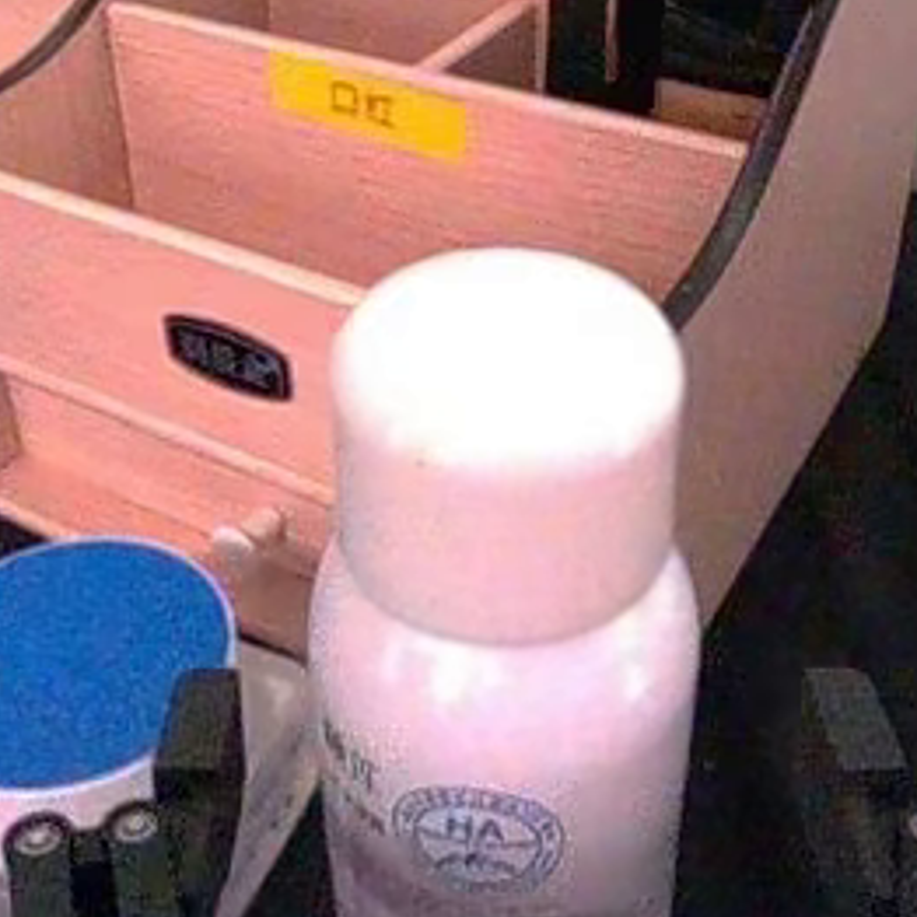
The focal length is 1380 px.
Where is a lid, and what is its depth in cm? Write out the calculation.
Position in the image: (509, 383)
Edges: (509, 250), (509, 642)
Apparent size = 642 - 250 = 392 px
Physical size ≈ 3.9 cm
Depth = focal length * physical size / apparent size = 1380 * 3.9 / 392 = 13.7 cm
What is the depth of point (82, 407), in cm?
31.0
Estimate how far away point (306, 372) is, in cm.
25.4
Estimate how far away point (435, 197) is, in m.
0.294
